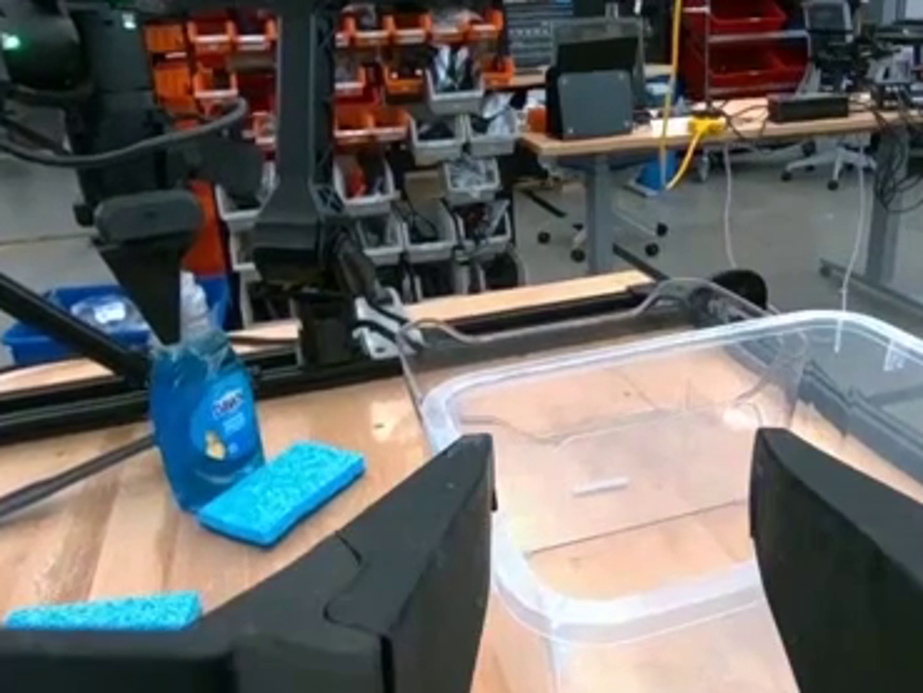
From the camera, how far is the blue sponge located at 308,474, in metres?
About 0.58 metres.

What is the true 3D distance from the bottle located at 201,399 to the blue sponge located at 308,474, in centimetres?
About 9 centimetres.

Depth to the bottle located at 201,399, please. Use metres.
About 0.53 metres.

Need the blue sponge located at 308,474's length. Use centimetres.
About 11 centimetres.

